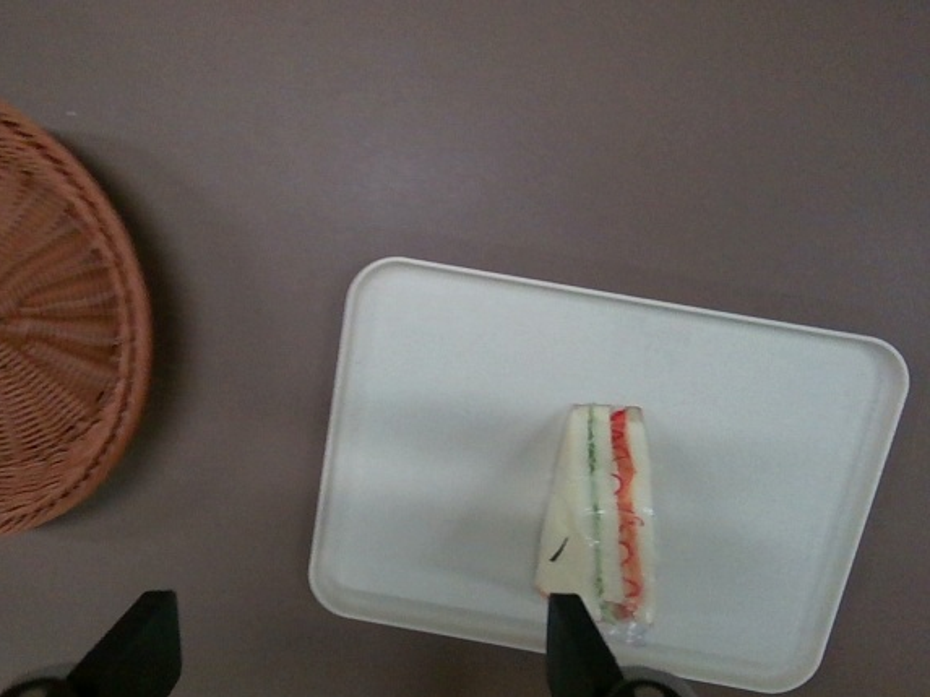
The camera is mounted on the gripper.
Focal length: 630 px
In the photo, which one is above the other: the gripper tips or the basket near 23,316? In the photo, the basket near 23,316 is above the gripper tips.
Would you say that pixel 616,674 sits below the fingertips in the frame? Yes.
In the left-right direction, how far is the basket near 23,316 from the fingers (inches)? About 10.2 inches left.
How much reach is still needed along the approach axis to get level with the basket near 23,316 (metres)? That'd be 0.289 metres.
